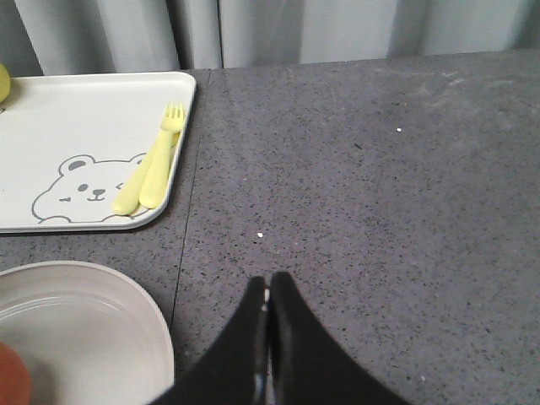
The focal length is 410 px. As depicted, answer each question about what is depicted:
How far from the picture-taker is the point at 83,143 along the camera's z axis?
1.513 ft

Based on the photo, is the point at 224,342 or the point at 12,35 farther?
the point at 12,35

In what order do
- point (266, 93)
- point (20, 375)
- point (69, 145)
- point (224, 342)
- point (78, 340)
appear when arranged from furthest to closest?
point (266, 93), point (69, 145), point (78, 340), point (20, 375), point (224, 342)

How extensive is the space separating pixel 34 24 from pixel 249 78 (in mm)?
285

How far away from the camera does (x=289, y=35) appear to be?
1.921 feet

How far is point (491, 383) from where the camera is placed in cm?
26.0

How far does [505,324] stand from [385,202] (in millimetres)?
135

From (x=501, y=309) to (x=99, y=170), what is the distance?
0.38m

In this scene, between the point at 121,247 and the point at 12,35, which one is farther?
the point at 12,35

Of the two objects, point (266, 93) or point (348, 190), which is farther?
point (266, 93)

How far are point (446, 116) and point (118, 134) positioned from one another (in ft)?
1.23

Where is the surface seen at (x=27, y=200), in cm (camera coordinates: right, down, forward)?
(-22.6, 0.7, 39.5)

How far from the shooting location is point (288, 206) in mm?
381

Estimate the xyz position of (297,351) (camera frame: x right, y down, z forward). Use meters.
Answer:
(0.005, 0.029, 0.076)

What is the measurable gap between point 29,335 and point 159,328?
105 mm

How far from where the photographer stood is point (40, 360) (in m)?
0.28

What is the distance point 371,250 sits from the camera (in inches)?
13.39

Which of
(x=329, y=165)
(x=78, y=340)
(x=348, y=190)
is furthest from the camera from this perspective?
(x=329, y=165)

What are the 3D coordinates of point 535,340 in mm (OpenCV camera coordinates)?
(178, 98, 278)

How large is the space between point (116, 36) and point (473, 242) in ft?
1.64

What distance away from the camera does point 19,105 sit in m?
0.53

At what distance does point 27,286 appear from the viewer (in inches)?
12.17

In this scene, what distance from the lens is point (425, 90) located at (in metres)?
0.52
